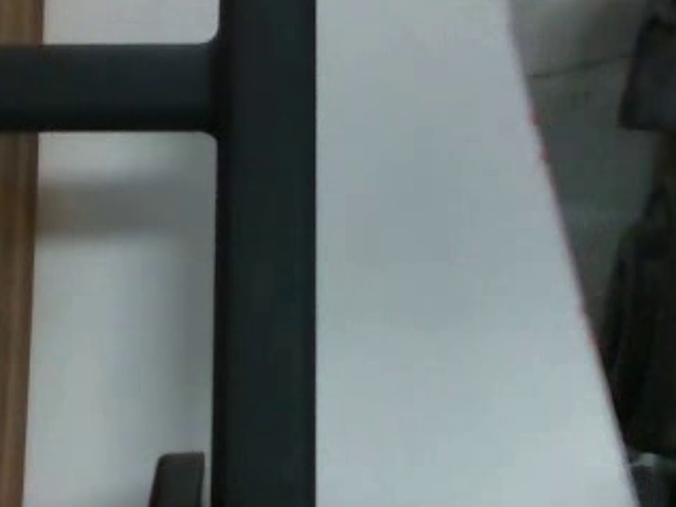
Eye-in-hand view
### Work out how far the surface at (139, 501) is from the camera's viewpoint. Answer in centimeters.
approximately 24.1 centimeters

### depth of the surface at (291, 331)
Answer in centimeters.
approximately 16.8 centimeters

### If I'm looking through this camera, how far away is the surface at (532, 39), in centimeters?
approximately 81.3 centimeters

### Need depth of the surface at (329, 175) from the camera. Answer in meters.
approximately 0.259 meters

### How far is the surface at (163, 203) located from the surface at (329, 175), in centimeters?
approximately 3.4 centimeters

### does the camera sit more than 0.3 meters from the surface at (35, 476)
no

